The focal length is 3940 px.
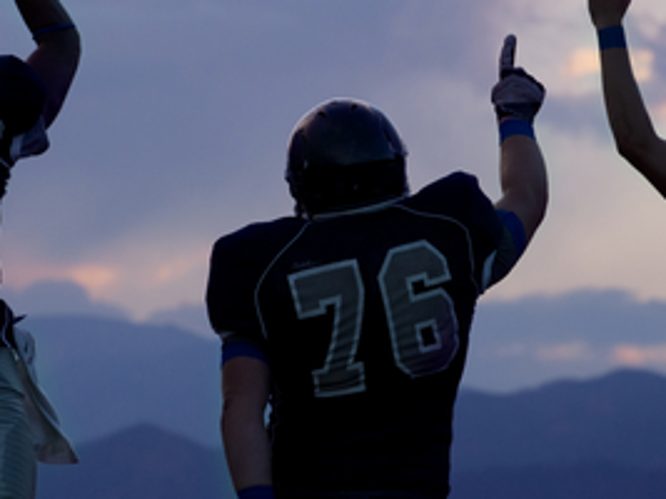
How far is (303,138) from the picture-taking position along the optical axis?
1403 cm

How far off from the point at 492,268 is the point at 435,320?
25.4 inches

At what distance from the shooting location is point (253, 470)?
13404mm

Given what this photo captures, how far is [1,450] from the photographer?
14.6m

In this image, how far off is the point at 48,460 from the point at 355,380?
257 cm

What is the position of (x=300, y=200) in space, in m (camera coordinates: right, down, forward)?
(-0.12, -0.17, 14.10)

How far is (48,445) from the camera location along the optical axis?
1554 centimetres

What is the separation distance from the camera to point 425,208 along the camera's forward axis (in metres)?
13.8

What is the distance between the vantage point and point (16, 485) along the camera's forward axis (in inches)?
576

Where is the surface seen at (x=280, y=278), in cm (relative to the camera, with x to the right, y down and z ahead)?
(-18, 10, 1347)

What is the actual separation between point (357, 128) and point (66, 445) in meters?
2.33

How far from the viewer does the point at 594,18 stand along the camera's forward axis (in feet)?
51.3

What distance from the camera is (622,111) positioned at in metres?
15.0

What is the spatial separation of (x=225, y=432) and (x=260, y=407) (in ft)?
0.49

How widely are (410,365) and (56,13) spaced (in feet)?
10.8

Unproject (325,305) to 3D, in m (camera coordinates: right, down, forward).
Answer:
(-0.03, 0.19, 13.34)

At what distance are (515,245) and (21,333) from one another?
2.20 m

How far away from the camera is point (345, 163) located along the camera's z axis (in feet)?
45.4
